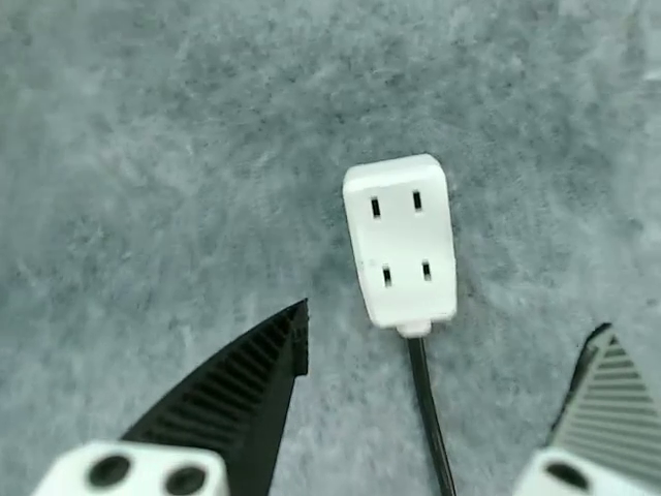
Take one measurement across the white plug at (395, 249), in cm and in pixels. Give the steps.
Physical size ≈ 2.9 cm
Edge pixels: (354, 256), (452, 240)
Size in the image = √((452 - 354)² + (256 - 240)²) = 99 px
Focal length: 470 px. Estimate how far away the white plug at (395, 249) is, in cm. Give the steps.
Distance = focal length · physical size / size in the image = 470 · 2.9 / 99 = 13.8 cm
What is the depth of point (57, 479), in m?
0.069
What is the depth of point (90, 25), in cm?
15.4
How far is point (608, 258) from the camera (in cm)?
15.2
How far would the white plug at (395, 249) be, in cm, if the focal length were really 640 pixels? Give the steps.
Distance = focal length · physical size / size in the image = 640 · 2.9 / 99 = 18.7 cm
